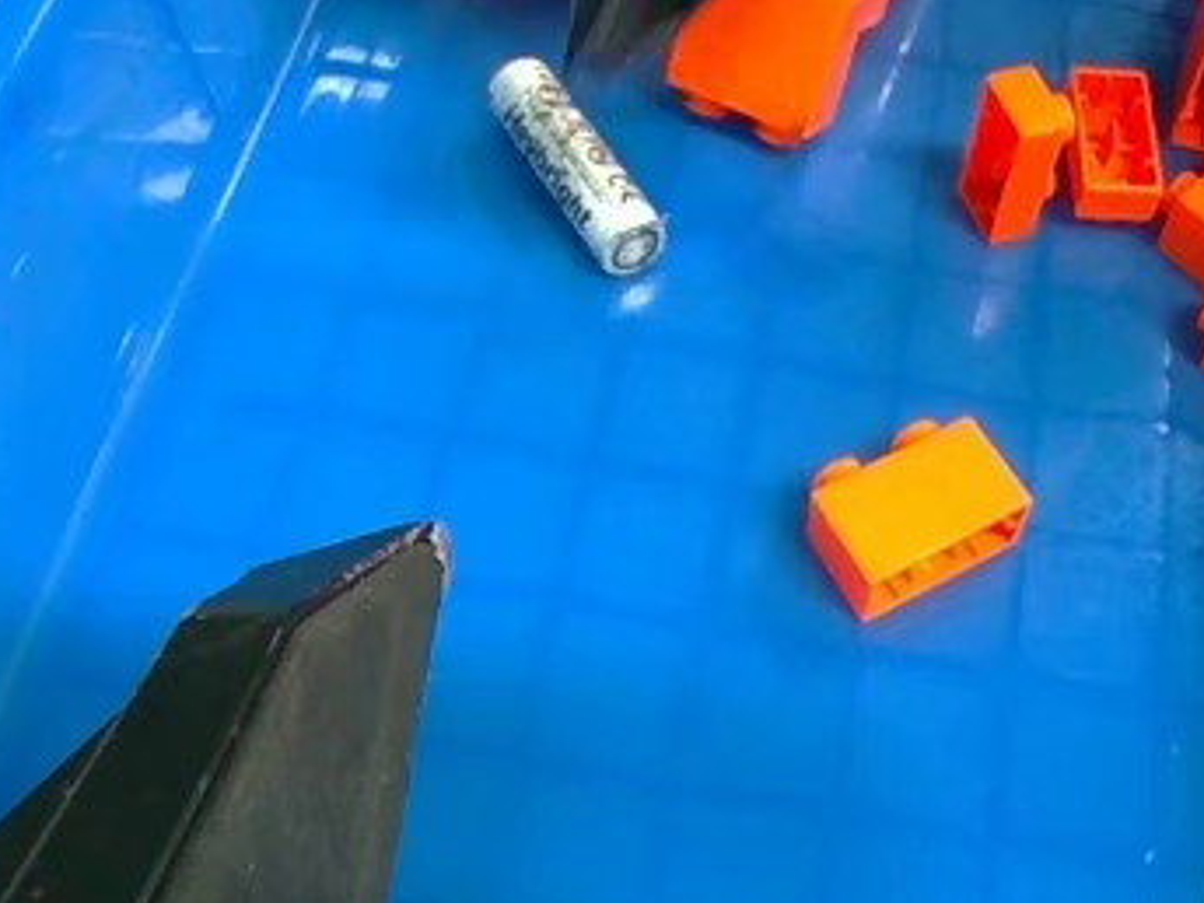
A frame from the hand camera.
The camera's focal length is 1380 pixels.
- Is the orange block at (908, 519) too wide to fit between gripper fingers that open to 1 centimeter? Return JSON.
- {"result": true}
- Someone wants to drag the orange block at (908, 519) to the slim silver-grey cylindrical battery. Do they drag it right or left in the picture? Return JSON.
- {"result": "left"}
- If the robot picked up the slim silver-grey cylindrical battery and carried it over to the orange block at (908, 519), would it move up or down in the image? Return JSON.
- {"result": "down"}
